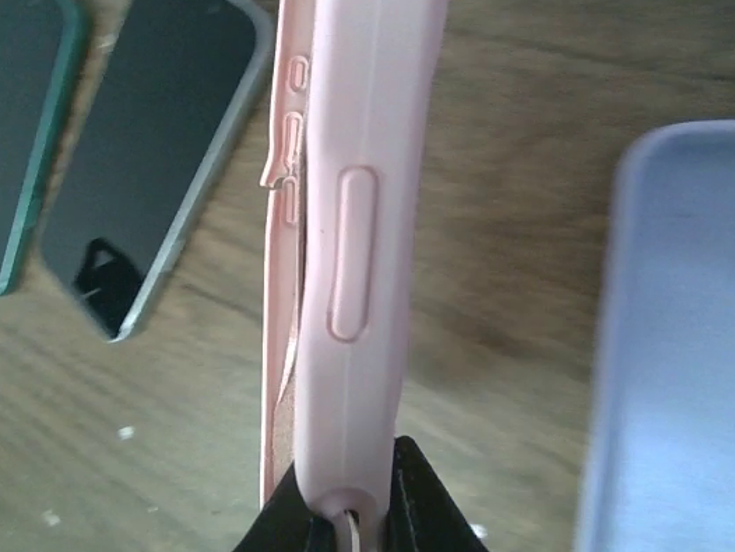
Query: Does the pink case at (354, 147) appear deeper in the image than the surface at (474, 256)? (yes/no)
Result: No
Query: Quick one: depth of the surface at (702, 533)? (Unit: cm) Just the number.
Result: 14.5
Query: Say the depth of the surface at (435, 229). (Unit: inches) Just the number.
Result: 6.8
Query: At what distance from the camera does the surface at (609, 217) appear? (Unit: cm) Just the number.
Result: 15.1
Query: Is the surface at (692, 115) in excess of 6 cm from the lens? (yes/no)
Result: Yes
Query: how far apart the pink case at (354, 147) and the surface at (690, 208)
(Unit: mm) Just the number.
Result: 122
